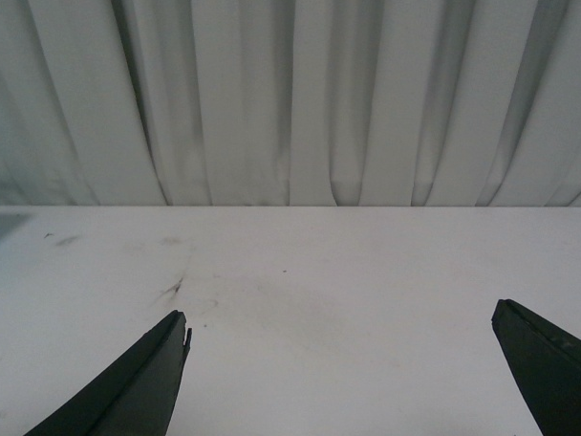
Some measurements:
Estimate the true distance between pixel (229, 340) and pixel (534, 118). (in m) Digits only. 0.528
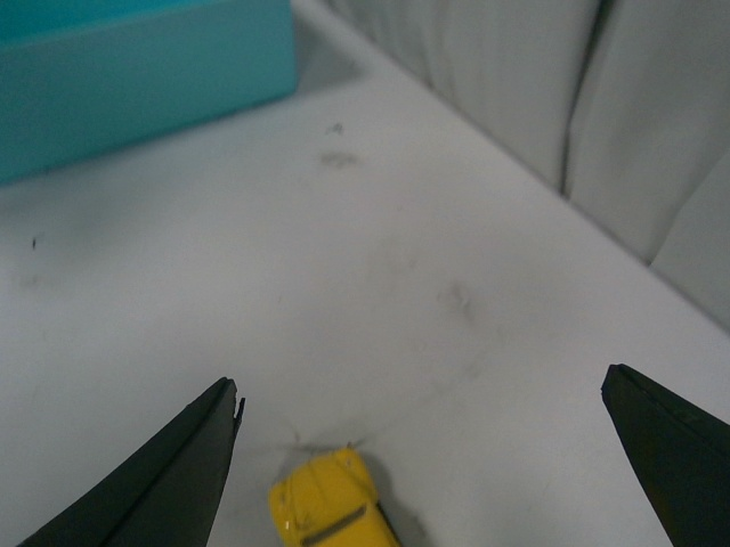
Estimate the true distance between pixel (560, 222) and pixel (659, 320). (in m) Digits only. 0.097
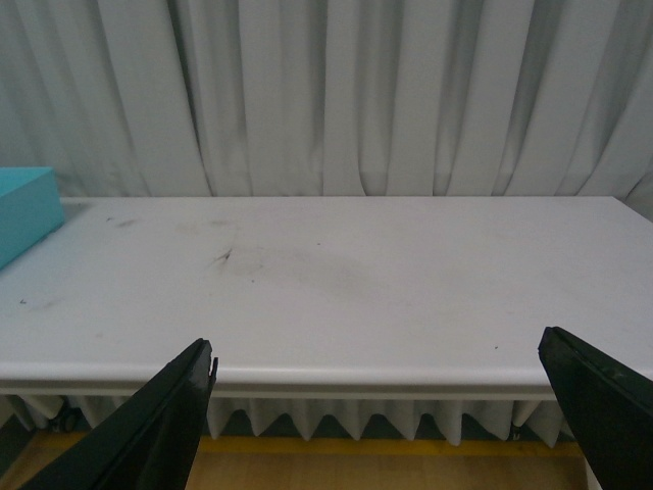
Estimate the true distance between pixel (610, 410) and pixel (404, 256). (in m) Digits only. 0.541
